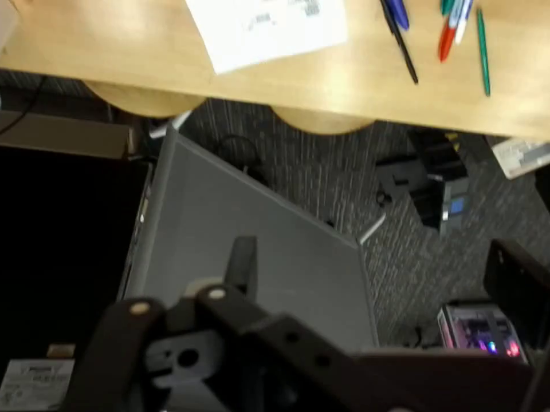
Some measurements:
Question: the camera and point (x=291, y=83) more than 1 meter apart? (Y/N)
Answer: N.

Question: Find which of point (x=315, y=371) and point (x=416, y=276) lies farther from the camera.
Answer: Point (x=416, y=276).

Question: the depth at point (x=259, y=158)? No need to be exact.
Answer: 1.9 meters.

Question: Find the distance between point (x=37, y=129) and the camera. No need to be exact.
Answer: 1.5 meters.

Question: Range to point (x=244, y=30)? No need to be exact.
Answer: 0.4 meters.

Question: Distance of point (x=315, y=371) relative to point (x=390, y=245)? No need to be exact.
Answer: 2.4 meters.

